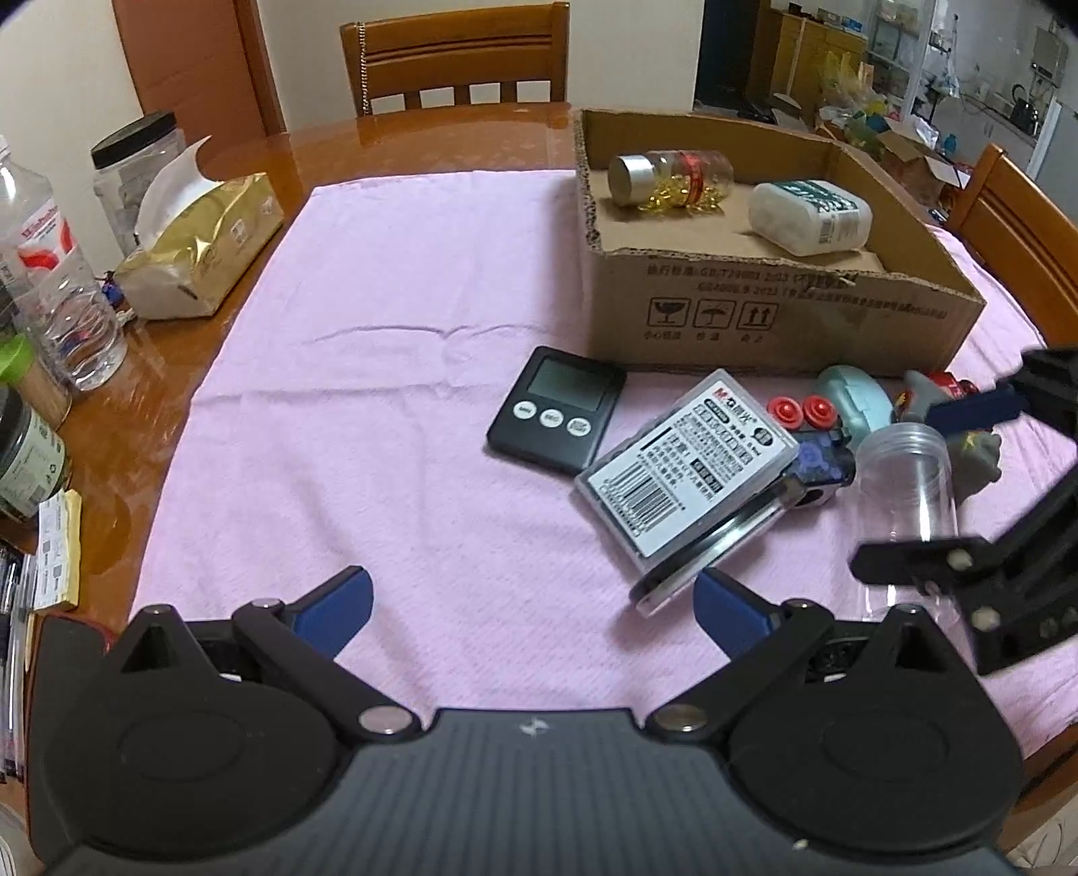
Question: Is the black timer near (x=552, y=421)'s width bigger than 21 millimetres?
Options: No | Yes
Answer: Yes

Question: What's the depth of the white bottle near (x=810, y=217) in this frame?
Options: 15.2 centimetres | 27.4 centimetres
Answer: 27.4 centimetres

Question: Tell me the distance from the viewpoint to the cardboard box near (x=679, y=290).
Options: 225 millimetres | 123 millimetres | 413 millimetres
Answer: 225 millimetres

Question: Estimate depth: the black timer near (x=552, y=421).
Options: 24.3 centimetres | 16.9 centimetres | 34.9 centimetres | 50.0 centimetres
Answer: 24.3 centimetres

